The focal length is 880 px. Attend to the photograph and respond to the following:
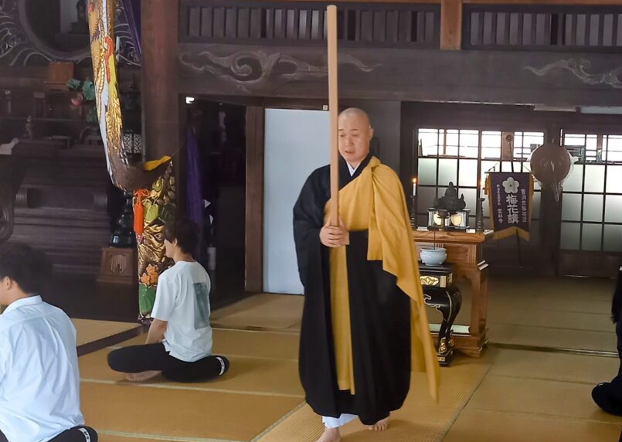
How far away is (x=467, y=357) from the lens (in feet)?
18.1

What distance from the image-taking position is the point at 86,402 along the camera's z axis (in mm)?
4291

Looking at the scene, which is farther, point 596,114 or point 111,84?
point 596,114

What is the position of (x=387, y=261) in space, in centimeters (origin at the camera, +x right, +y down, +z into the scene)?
(32, 17, 370)

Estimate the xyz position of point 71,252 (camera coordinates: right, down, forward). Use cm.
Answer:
(-231, 30, 860)

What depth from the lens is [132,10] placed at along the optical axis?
19.6ft

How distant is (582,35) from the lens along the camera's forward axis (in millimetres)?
5386

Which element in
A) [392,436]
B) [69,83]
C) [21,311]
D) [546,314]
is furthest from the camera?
[69,83]

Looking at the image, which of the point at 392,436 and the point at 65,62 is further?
the point at 65,62

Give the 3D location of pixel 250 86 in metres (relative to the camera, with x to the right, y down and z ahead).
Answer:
(-0.39, -0.88, 5.81)

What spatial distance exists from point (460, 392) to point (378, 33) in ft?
7.72

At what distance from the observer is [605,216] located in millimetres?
9984

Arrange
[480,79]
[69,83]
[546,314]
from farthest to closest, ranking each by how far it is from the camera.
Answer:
1. [69,83]
2. [546,314]
3. [480,79]

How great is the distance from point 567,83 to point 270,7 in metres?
1.95

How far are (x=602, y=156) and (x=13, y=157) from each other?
6270 mm

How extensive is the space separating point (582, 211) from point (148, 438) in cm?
740

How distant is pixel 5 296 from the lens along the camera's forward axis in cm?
327

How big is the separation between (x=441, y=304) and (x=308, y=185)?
1789 mm

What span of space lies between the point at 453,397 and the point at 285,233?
347 cm

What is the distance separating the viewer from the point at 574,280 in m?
9.43

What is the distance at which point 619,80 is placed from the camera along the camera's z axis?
17.4 feet

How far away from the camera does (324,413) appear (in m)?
3.72

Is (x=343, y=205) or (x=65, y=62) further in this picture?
(x=65, y=62)
